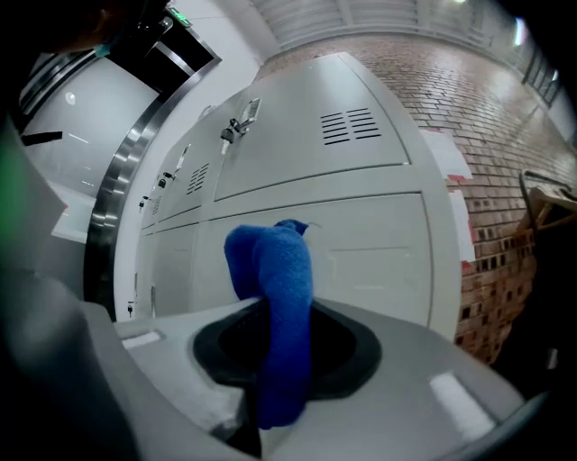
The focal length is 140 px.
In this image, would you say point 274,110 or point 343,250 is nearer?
point 343,250

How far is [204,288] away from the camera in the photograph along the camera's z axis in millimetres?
167

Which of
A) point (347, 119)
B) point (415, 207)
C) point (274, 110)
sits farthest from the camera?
point (274, 110)

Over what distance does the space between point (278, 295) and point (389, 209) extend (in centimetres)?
11.3

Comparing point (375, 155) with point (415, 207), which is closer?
point (415, 207)

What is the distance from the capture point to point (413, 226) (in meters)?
0.09

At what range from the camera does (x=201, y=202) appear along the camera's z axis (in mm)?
217

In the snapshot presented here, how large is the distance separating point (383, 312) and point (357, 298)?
0.03 metres

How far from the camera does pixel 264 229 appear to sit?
0.351 ft

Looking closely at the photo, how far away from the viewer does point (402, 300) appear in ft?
0.27

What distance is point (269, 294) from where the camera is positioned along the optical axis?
0.09m

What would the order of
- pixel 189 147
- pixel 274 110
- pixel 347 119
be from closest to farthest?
pixel 347 119 < pixel 274 110 < pixel 189 147

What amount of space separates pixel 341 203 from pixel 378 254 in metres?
0.06

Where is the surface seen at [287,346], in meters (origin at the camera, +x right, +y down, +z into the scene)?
(-0.002, 0.079, 0.076)

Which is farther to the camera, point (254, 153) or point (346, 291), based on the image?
point (254, 153)

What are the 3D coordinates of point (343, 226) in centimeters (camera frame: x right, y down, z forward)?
(4.8, -0.3, 11.5)

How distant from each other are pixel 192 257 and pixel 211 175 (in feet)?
0.50

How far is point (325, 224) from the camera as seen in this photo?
12.2 cm

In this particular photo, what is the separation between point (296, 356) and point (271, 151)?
221 millimetres

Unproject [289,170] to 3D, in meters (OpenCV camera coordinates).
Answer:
(0.000, -0.070, 0.152)

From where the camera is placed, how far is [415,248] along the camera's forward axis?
0.09 m

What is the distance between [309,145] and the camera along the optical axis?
0.493 ft

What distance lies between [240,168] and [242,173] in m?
0.01
